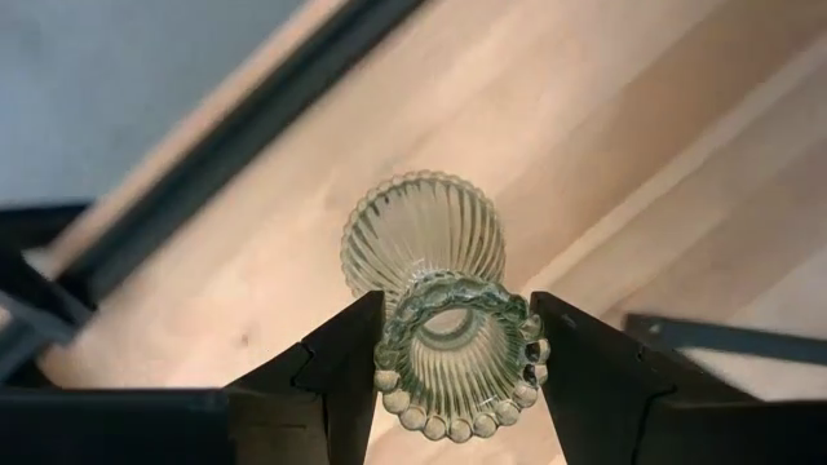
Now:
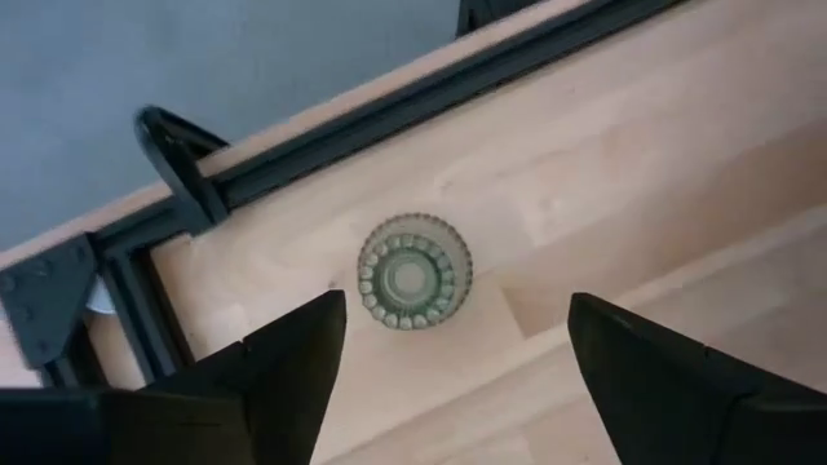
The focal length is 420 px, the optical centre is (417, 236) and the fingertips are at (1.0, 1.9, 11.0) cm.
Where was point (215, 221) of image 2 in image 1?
[79, 323]
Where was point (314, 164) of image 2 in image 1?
[182, 217]
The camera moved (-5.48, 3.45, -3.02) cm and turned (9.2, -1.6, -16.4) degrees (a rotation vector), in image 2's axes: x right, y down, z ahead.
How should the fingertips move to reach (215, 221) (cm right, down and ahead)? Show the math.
Match in image 1: (79, 323)
Lens distortion: small
With the camera's turn undone = (79, 323) rotated by (-9.2, 1.6, 16.4) degrees = (69, 292)
Shift in x = 69 − 215 = -146 px
Pixels from centre = 69 − 417 = -348 px
Depth = (focal length × move right − pixels from centre × move ahead) ÷ shift = (420 × (-5.48) − (-348) × (-3.02)) ÷ (-146) = (-2301.6 − 1050.96) ÷ (-146) = -3352.56 ÷ (-146) = 23.0 cm
Right of the camera = (x − centre x) × depth ÷ focal length = (215 − 417) × 23.0 ÷ 420 = -11.1 cm
Down from the camera = (y − centre y) × depth ÷ focal length = (221 − 236) × 23.0 ÷ 420 = -0.8 cm
Offset = (right, down, depth) − fingertips = (-11.1, -0.8, 23.0) − (1.0, 1.9, 11.0) = (-12.1, -2.7, 12.0) cm
Would the fingertips close on that exact spot? no
